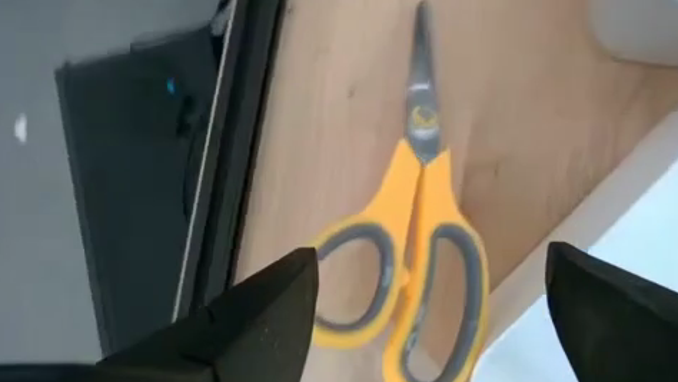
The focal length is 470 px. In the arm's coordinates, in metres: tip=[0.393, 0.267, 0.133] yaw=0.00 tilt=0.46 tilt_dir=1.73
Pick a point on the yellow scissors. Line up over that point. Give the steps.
Yellow scissors: pixel (412, 259)
Where the gripper would land: (427, 250)
Error right in the image ≈ -0.005 m
Error up in the image ≈ -0.003 m
Image right, in the arm's axes = (cos(yaw), sin(yaw)) = (cos(0.00), sin(0.00)) = (1.000, 0.000)
Image up, in the arm's axes = (-sin(yaw), cos(yaw)) = (0.000, 1.000)
Move = error right * image right + error up * image up = -0.005 * (1.000, 0.000) + (-0.003) * (0.000, 1.000) = (-0.005, -0.003) m
Goal = tip + move = (0.393, 0.267) + (-0.005, -0.003) = (0.388, 0.264) m
Distance to move = sqrt((-0.005)^2 + (-0.003)^2) = 0.006 m
Lined up to begin with (within 0.02 m)? 0.006 < 0.02, so yes
